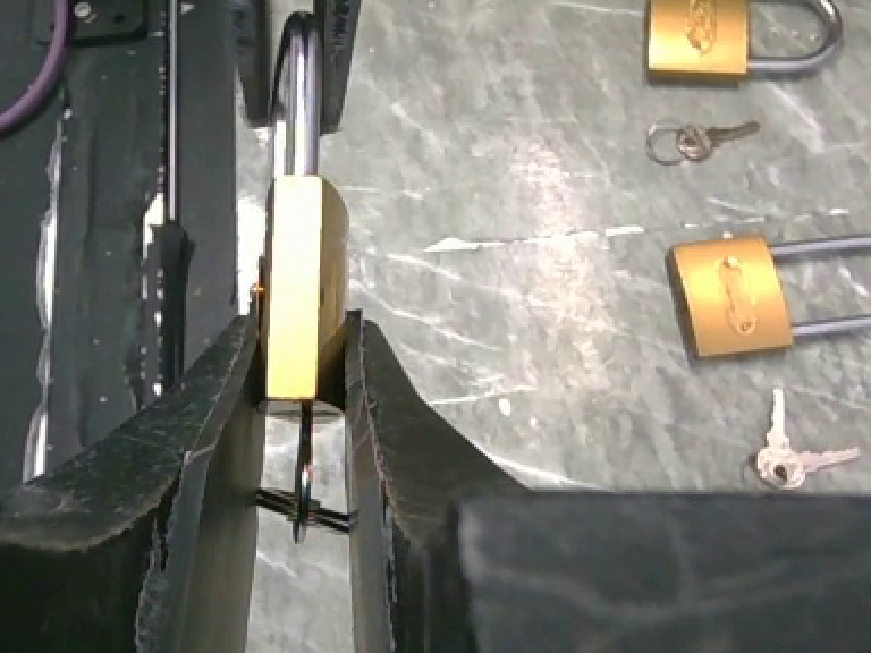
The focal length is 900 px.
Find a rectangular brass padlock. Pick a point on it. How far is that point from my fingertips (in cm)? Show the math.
Where the fingertips would meet: at (304, 342), depth ≈ 14.9 cm
Rectangular brass padlock: at (307, 280), depth ≈ 12.1 cm
Forward = object depth − fingertip depth = 12.1 − 14.9 = -2.8 cm
Right of the fingertips ≈ 0.1 cm
Down from the fingertips ≈ -1.2 cm
Distance = √(forward² + right² + down²) = √((-2.8)² + 0.1² + (-1.2)²) = 3.0 cm
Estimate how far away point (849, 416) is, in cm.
41.5
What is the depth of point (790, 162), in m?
0.459
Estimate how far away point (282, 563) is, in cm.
42.7
